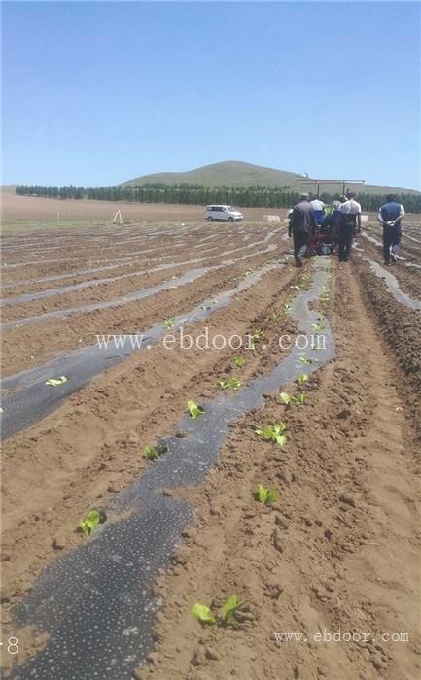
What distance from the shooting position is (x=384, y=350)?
6980mm

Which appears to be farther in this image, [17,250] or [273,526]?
[17,250]

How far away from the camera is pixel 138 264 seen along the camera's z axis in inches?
611

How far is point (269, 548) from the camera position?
2953 millimetres

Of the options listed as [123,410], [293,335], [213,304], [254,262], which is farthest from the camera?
[254,262]

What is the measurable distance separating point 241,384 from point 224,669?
11.8 feet

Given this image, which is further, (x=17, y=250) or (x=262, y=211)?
(x=262, y=211)

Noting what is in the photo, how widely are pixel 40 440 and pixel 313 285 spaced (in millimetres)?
8826

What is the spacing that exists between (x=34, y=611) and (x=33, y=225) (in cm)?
3990

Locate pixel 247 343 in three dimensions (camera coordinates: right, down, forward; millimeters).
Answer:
(534, 49, 7348)

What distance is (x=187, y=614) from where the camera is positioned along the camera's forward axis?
2.51 meters

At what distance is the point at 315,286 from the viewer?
465 inches

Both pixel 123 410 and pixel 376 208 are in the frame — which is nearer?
pixel 123 410

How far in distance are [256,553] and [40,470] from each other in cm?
189

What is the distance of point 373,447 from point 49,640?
287 centimetres

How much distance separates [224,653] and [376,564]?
1114mm

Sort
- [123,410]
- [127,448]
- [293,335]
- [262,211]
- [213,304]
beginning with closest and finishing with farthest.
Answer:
[127,448]
[123,410]
[293,335]
[213,304]
[262,211]

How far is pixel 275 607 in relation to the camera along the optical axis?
100 inches

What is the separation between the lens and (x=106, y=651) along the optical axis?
2332 millimetres

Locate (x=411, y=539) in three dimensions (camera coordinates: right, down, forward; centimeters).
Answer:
(126, 125, 318)

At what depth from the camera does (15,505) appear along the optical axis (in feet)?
11.4

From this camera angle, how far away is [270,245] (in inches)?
913

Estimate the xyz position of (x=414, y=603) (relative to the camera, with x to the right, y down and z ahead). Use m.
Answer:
(1.08, 1.40, 2.70)
